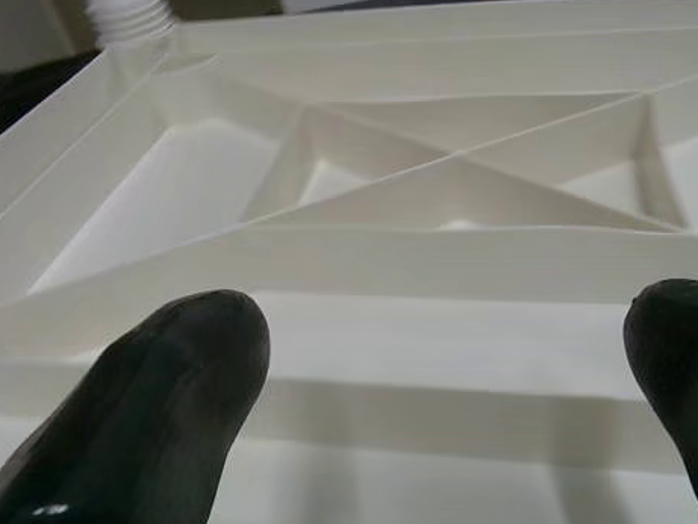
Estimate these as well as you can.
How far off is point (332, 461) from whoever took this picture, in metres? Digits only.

0.169

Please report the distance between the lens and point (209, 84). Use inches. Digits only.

13.8

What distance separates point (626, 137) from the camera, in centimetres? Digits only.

24.6

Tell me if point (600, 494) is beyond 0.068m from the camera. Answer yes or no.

Yes.

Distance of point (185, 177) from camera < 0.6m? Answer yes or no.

Yes.

